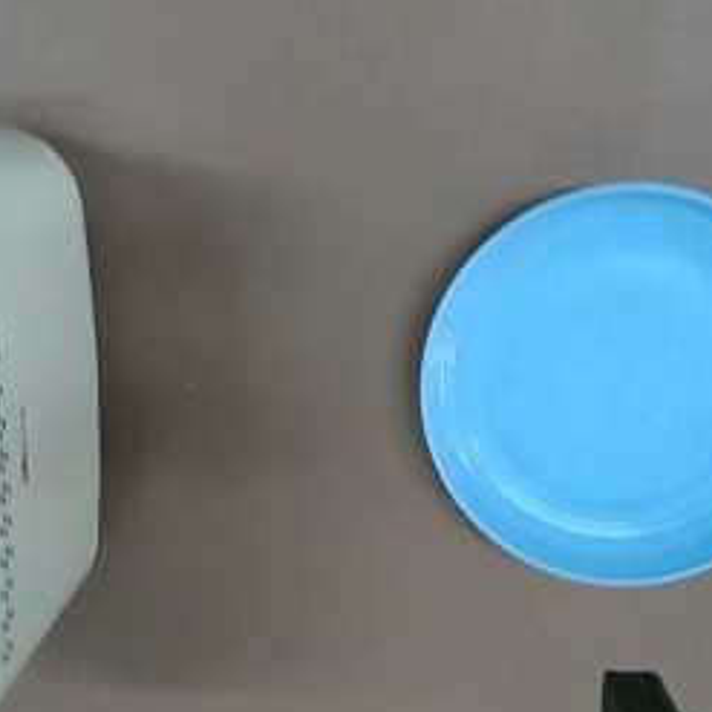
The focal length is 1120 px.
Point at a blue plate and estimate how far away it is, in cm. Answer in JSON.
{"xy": [632, 356], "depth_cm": 54.6}
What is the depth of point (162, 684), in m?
0.596
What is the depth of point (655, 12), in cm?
52.4
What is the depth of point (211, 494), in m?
0.576
